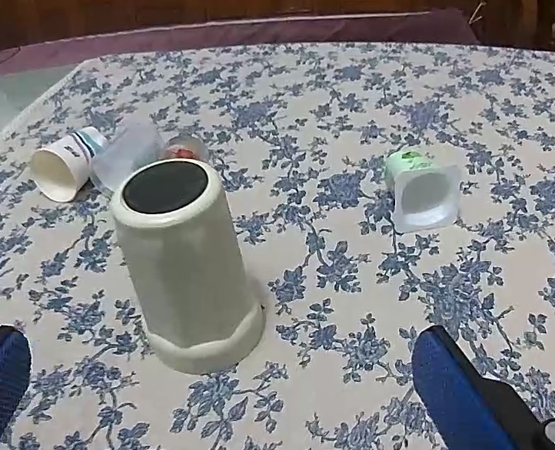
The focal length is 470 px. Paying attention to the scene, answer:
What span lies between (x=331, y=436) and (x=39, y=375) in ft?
0.744

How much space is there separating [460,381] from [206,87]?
689 mm

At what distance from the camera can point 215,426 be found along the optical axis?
29.6 cm

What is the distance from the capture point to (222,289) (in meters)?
0.298

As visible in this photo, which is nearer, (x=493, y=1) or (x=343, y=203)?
(x=343, y=203)

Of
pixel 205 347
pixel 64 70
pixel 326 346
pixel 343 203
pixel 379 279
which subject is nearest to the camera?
pixel 205 347

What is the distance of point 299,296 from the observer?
38.0 cm

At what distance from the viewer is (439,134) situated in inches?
21.67

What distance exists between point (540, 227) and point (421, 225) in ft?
0.403

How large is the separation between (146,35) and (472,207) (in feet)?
4.146

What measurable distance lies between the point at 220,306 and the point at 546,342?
9.77 inches

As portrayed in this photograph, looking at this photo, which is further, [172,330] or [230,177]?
[230,177]

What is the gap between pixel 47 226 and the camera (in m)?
0.478

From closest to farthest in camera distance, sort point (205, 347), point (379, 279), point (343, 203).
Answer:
point (205, 347) < point (379, 279) < point (343, 203)

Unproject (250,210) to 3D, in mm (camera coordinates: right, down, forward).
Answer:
(-27, -15, 473)

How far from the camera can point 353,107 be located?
62.6 centimetres

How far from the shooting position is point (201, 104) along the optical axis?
26.64 inches

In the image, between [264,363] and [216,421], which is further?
[264,363]

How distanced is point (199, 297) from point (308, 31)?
3.632 feet

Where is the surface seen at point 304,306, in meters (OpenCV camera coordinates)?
(0.022, 0.064, 0.373)

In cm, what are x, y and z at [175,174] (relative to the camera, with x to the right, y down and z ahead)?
(-6.2, -3.1, 28.5)

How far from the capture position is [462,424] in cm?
9.3

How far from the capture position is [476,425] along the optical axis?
8.7cm
